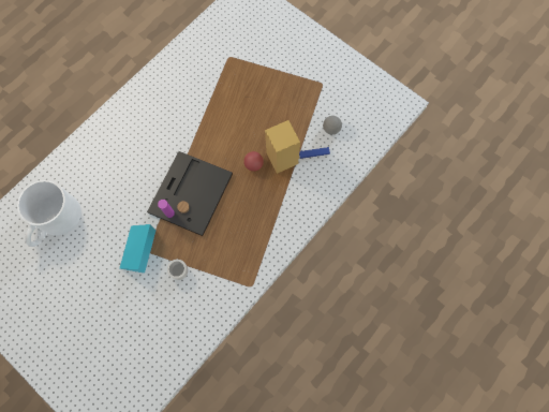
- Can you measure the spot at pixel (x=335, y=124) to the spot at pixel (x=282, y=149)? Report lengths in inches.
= 6
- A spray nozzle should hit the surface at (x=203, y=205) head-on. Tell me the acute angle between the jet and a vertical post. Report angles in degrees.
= 0
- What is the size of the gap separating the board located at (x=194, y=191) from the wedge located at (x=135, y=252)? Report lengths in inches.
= 1
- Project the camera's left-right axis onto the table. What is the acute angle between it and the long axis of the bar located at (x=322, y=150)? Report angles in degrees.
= 9
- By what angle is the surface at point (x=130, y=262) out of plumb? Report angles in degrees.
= 48
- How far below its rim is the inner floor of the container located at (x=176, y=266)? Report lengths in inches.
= 1
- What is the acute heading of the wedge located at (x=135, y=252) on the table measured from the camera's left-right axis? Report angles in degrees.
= 80
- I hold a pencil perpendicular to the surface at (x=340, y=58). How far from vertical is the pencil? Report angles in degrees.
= 0
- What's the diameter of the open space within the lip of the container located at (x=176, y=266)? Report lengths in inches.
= 1
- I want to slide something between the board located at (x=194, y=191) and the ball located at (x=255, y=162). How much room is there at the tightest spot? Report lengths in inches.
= 1
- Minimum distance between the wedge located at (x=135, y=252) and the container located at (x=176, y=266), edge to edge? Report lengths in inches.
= 2
